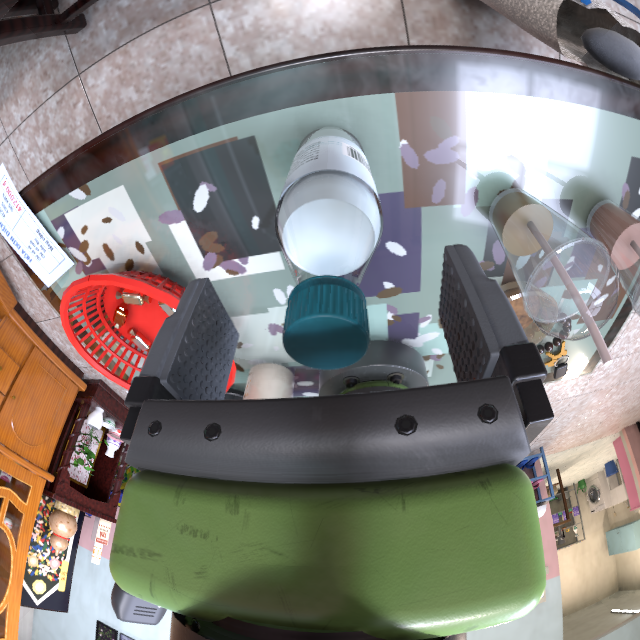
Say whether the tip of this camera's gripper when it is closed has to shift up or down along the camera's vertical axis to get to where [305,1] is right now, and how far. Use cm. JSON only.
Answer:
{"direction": "up", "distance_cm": 65.1}

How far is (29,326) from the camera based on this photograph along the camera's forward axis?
45.50 inches

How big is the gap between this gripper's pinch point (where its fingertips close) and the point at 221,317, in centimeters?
4.8

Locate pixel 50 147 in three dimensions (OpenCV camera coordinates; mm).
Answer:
(-817, -523, 597)

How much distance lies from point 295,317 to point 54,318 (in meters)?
1.687

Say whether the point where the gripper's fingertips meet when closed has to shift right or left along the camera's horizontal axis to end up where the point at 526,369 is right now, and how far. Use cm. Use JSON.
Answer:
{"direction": "right", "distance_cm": 4.8}

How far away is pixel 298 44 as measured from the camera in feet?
1.602

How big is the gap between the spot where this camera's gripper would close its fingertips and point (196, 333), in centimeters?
5.6

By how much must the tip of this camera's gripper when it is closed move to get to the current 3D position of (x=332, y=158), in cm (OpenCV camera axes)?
(0.4, -8.5, 3.8)

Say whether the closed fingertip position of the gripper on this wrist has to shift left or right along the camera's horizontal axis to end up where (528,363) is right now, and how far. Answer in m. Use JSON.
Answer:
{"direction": "right", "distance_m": 0.050}

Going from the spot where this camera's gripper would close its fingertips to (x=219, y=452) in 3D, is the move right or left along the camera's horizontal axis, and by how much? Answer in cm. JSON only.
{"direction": "left", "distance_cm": 2.6}

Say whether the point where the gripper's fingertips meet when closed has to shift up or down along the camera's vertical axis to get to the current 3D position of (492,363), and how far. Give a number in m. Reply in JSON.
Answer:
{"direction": "down", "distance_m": 0.023}

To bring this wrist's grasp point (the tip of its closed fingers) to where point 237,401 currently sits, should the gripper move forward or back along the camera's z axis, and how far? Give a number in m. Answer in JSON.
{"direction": "back", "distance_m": 0.059}

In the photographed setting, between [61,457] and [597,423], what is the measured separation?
13.887 feet

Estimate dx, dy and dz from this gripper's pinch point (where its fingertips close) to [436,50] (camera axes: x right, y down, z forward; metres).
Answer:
(0.096, -0.220, 0.055)

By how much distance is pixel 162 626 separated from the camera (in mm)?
1797

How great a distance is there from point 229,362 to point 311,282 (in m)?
0.053

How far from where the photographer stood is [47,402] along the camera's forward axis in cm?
119.0

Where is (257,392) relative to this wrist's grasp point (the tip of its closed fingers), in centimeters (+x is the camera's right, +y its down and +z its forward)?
(-9.8, 12.0, 32.9)

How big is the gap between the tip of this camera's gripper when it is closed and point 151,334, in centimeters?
43.0
